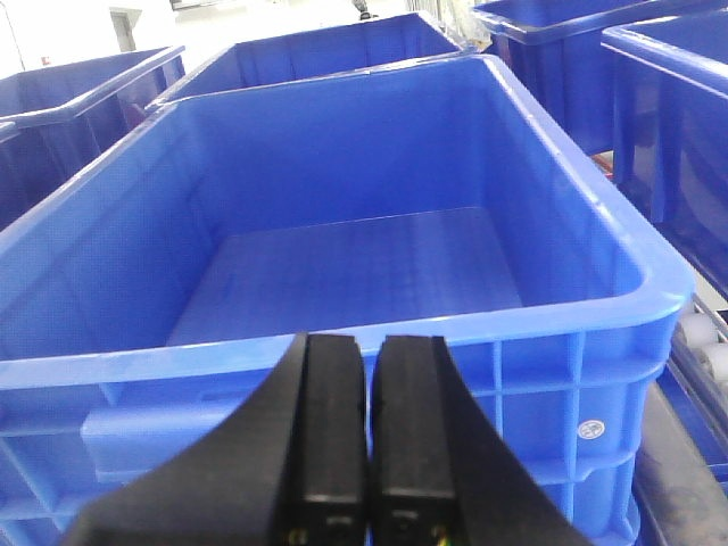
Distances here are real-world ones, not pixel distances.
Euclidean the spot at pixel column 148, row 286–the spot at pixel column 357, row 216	253 millimeters
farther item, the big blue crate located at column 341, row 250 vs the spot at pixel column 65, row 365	The big blue crate located at column 341, row 250
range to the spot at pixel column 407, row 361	102 millimeters
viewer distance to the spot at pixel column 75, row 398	207 millimeters
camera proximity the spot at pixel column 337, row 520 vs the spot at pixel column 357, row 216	The spot at pixel column 337, row 520
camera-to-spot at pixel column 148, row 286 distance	442 millimeters
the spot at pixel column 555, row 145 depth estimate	314 millimeters
